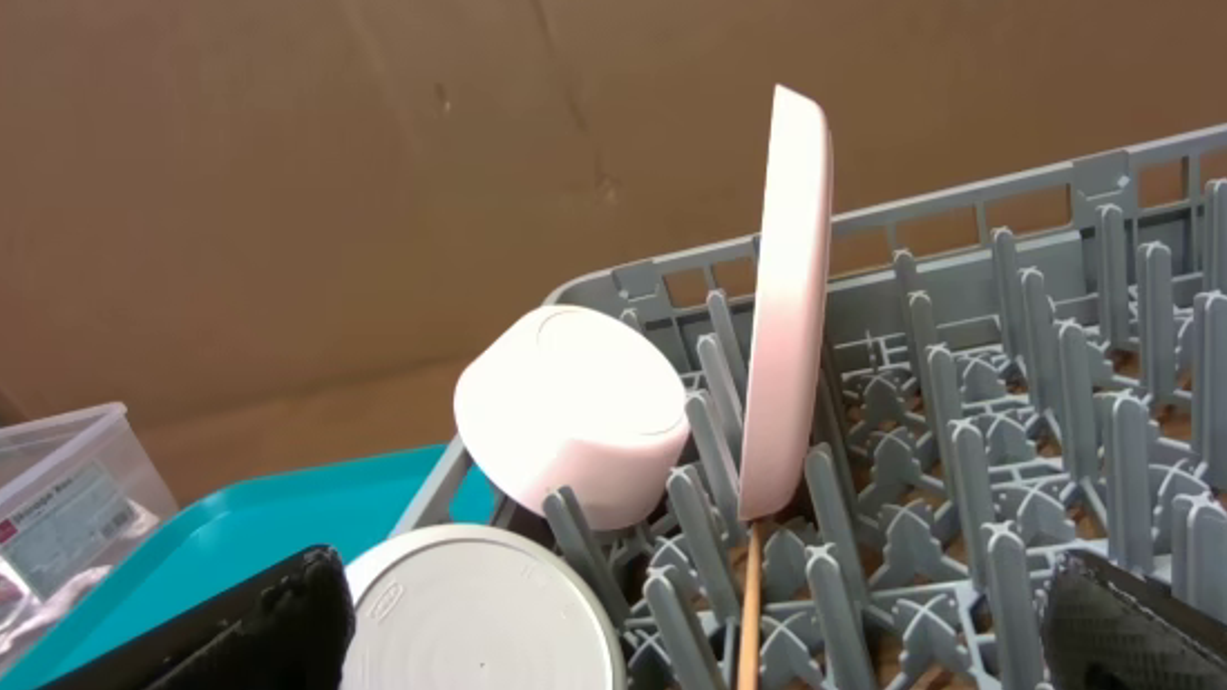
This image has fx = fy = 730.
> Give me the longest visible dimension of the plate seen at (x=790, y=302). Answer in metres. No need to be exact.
0.15 metres.
